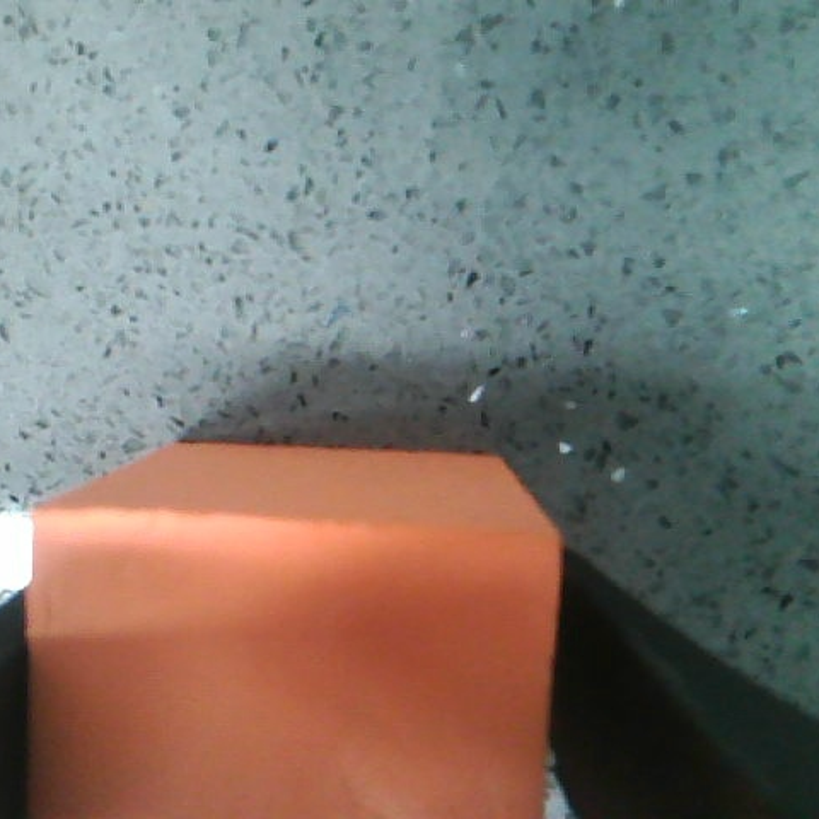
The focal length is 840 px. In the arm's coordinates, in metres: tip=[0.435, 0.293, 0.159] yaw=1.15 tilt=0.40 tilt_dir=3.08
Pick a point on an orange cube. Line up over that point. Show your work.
Orange cube: pixel (278, 632)
Going straight down, the gripper lands at: (326, 620)
Offset right in the picture ≈ -0.001 m
Offset up in the picture ≈ 0.005 m
Picture right, in the arm's axes = (cos(yaw), sin(yaw)) = (cos(1.15), sin(1.15)) = (0.408, 0.913)
Picture up, in the arm's axes = (-sin(yaw), cos(yaw)) = (-0.913, 0.408)
Move = offset right × picture right + offset up × picture up = -0.001 × (0.408, 0.913) + 0.005 × (-0.913, 0.408) = (-0.005, 0.001) m
Goal = tip + move = (0.435, 0.293) + (-0.005, 0.001) = (0.430, 0.294) m
Distance to move = √((-0.005)² + 0.001²) = 0.005 m
Already lined up (within 0.02 m)? 0.005 < 0.02, so yes
